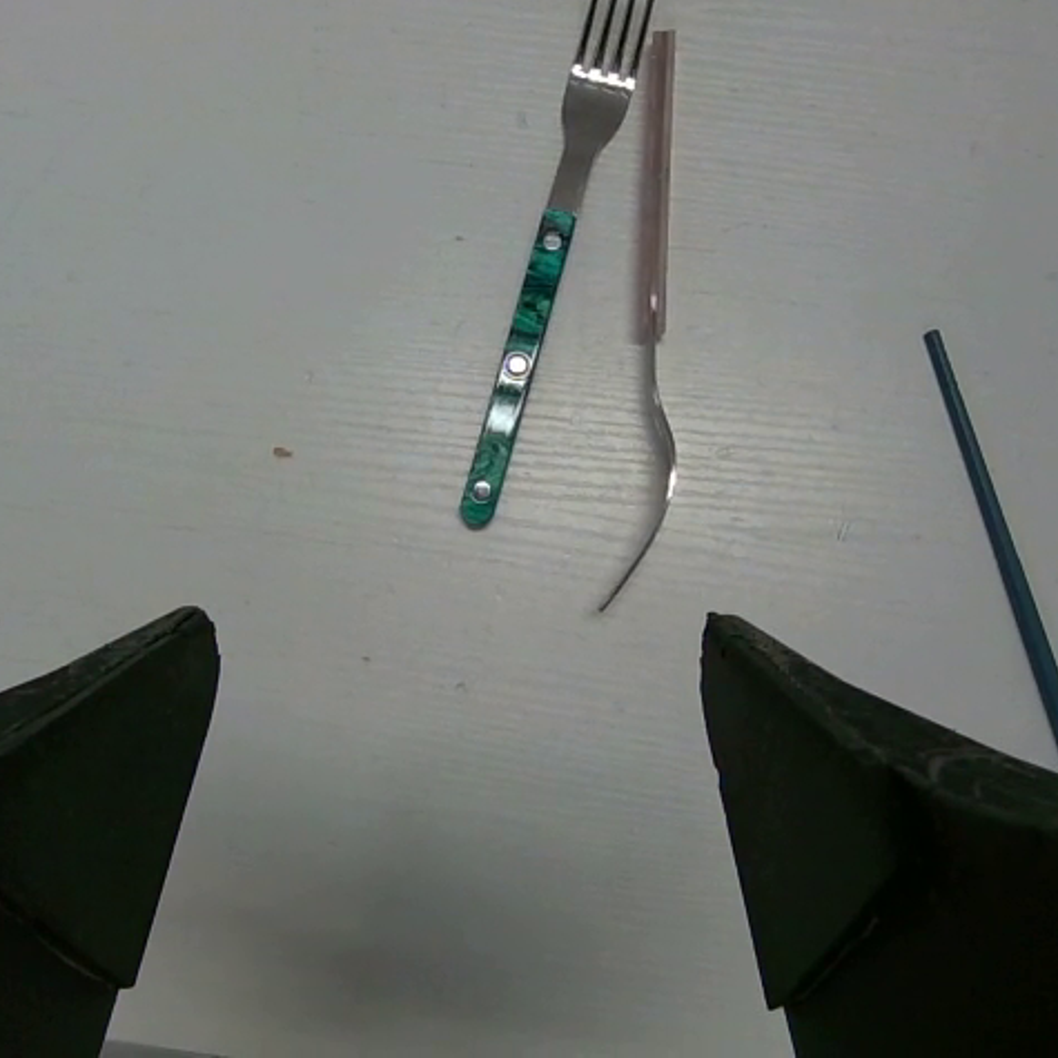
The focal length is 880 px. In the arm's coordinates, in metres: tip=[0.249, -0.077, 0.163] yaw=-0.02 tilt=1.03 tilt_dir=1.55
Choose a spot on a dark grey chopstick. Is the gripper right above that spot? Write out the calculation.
Dark grey chopstick: pixel (1010, 569)
Where the gripper would land: (472, 646)
Gap right in the image ≈ 0.185 m
Gap up in the image ≈ 0.027 m
Image right, in the arm's axes = (cos(yaw), sin(yaw)) = (cos(-0.02), sin(-0.02)) = (1.000, -0.020)
Image up, in the arm's axes = (-sin(yaw), cos(yaw)) = (0.020, 1.000)
Move = gap right × image right + gap up × image up = 0.185 × (1.000, -0.020) + 0.027 × (0.020, 1.000) = (0.186, 0.023) m
Goal = tip + move = (0.249, -0.077) + (0.186, 0.023) = (0.435, -0.054) m
Distance to move = √(0.186² + 0.023²) = 0.187 m
Lined up (within 0.02 m)? 0.187 ≥ 0.02, so no
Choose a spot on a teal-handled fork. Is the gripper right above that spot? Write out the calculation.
Teal-handled fork: pixel (615, 32)
Where the gripper would land: (472, 646)
Gap right in the image ≈ 0.051 m
Gap up in the image ≈ 0.228 m
Image right, in the arm's axes = (cos(yaw), sin(yaw)) = (cos(-0.02), sin(-0.02)) = (1.000, -0.020)
Image up, in the arm's axes = (-sin(yaw), cos(yaw)) = (0.020, 1.000)
Move = gap right × image right + gap up × image up = 0.051 × (1.000, -0.020) + 0.228 × (0.020, 1.000) = (0.056, 0.227) m
Goal = tip + move = (0.249, -0.077) + (0.056, 0.227) = (0.305, 0.150) m
Distance to move = √(0.056² + 0.227²) = 0.234 m
Lined up (within 0.02 m)? 0.234 ≥ 0.02, so no
